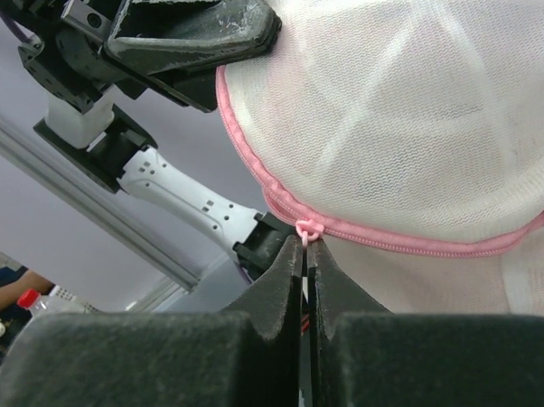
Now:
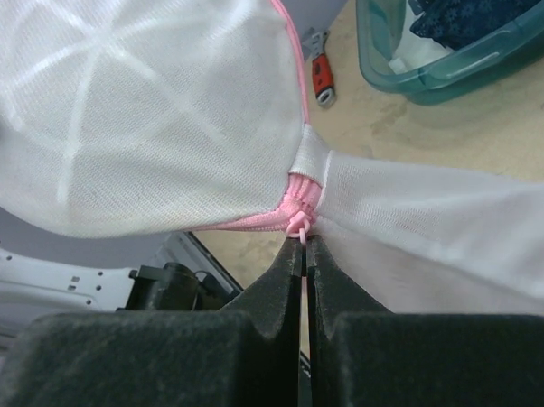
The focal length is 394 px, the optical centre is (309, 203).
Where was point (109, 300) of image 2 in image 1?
[232, 232]
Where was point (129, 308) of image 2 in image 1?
[246, 245]
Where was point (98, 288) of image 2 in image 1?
[226, 218]
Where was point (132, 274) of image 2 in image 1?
[257, 217]
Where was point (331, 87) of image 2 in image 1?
hidden
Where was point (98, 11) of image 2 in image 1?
out of view
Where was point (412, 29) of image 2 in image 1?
out of view
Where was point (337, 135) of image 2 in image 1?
hidden
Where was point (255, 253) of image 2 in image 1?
hidden
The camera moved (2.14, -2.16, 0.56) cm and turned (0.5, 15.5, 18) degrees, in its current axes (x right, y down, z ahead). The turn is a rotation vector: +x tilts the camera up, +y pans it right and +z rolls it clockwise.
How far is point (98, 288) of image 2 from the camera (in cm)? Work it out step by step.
Same point in image 1: (226, 218)
Lens distortion: small
Corrected for the turn = (226, 218) rotated by (-0.5, -15.5, -18) degrees = (117, 268)
Parallax in y = 268 − 288 = -20 px
Pixels from centre = 268 − 203 = 65 px
Depth = (focal length × move down − pixels from centre × move ahead) ÷ parallax = (394 × (-2.16) − 65 × 0.56) ÷ (-20) = (-851.04 − 36.4) ÷ (-20) = -887.44 ÷ (-20) = 44.4 cm
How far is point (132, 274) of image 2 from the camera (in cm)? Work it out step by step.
Same point in image 1: (257, 217)
Lens distortion: small
Corrected for the turn = (257, 217) rotated by (-0.5, -15.5, -18) degrees = (152, 256)
Parallax in x = 152 − 132 = 20 px
Pixels from centre = 152 − 309 = -157 px
Depth = (focal length × move right − pixels from centre × move ahead) ÷ parallax = (394 × 2.14 − (-157) × 0.56) ÷ 20 = (843.16 − (-87.92)) ÷ 20 = 931.08 ÷ 20 = 46.6 cm
